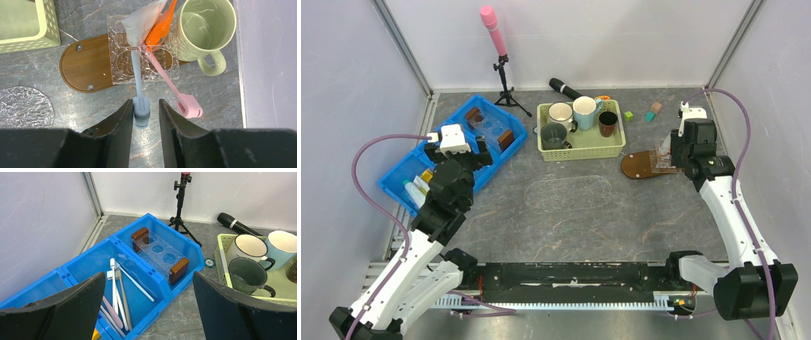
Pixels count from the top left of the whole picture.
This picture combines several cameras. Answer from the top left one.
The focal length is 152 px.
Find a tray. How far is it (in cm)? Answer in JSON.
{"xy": [89, 68], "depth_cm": 28.8}
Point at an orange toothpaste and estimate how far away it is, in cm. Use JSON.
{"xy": [161, 26], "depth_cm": 17.9}
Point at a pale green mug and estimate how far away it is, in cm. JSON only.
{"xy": [203, 31], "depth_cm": 30.8}
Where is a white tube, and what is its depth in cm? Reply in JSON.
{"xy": [143, 21], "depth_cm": 15.4}
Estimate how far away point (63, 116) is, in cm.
30.9
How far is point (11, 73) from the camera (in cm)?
29.4
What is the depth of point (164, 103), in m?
0.125
